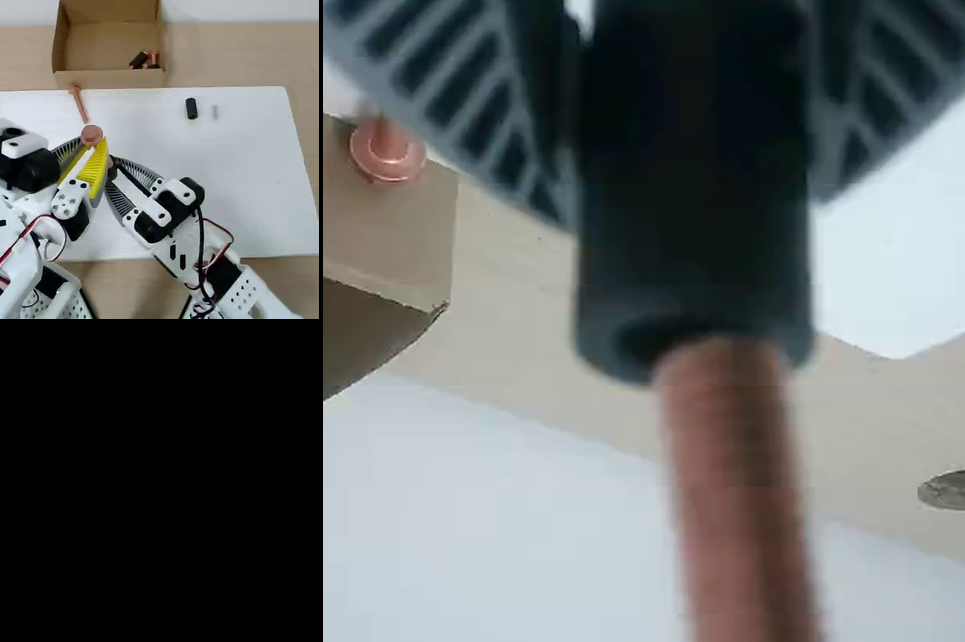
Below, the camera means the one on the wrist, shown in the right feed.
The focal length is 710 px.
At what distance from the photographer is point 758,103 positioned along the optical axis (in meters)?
0.086

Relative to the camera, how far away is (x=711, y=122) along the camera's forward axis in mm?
84

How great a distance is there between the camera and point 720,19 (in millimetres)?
87

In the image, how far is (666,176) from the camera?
8.3cm

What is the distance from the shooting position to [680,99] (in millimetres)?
85
